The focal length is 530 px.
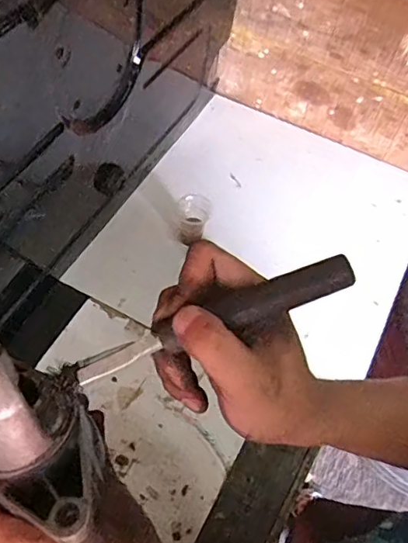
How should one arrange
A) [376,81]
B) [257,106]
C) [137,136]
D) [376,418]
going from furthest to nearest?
[257,106]
[376,81]
[137,136]
[376,418]

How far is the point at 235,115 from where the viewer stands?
1232mm

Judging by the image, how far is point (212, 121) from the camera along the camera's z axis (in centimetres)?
122.1

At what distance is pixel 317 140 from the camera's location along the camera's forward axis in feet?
3.909

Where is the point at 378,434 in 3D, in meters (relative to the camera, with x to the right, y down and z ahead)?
(0.114, 0.106, 0.348)

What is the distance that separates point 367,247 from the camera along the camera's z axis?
3.675 ft

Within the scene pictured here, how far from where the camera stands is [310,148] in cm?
117.2

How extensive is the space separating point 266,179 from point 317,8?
0.343 metres

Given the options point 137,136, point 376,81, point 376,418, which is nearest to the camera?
point 376,418

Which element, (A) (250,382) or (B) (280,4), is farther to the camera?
(B) (280,4)

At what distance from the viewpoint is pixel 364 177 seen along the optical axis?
1160 mm

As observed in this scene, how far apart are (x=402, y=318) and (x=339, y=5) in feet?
2.136

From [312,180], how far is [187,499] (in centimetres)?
70.3

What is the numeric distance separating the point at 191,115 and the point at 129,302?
16.96 inches

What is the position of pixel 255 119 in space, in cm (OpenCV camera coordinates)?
(11.9, -35.5, 122.6)

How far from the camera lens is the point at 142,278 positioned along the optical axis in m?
0.992

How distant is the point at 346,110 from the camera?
3.765ft

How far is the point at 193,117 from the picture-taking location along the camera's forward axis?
1122 millimetres

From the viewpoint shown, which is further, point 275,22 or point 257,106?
point 257,106

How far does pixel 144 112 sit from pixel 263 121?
1.230ft

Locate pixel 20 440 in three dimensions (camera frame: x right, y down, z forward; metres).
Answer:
(-0.092, 0.085, 0.262)

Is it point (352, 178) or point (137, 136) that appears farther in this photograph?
point (352, 178)

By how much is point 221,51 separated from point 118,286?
23.30 inches
